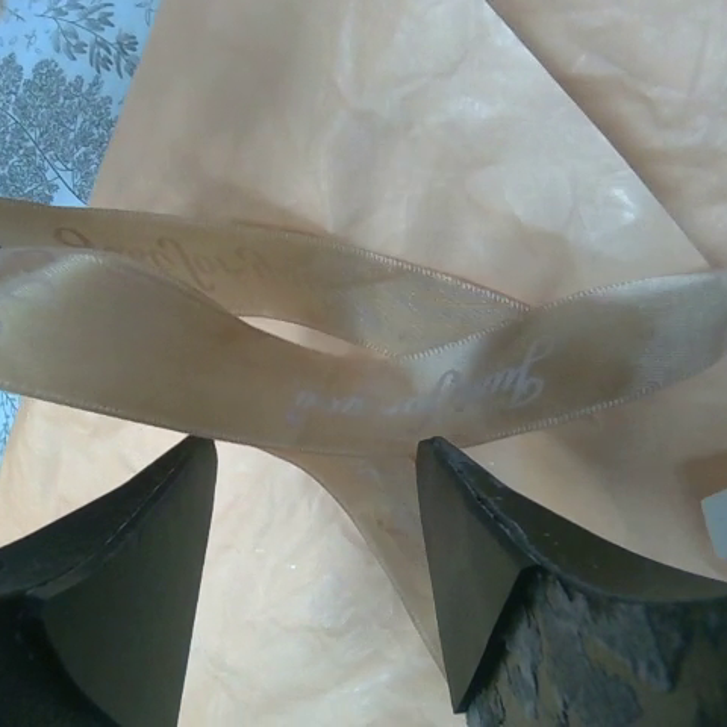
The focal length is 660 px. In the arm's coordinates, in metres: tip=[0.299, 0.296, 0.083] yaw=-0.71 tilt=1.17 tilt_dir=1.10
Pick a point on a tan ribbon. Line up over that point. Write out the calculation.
Tan ribbon: at (82, 318)
Spot straight below the gripper: (322, 453)
Error right in the picture ≈ -0.018 m
Error up in the picture ≈ 0.019 m
Picture right, in the arm's axes = (cos(yaw), sin(yaw)) = (cos(-0.71), sin(-0.71)) = (0.758, -0.652)
Picture up, in the arm's axes = (-sin(yaw), cos(yaw)) = (0.652, 0.758)
Move = error right · picture right + error up · picture up = -0.018 · (0.758, -0.652) + 0.019 · (0.652, 0.758) = (-0.001, 0.026) m
Target = tip + move = (0.299, 0.296) + (-0.001, 0.026) = (0.298, 0.322) m
Length of the move = √((-0.001)² + 0.026²) = 0.026 m
Already lined up (within 0.02 m)? 0.026 ≥ 0.02, so no
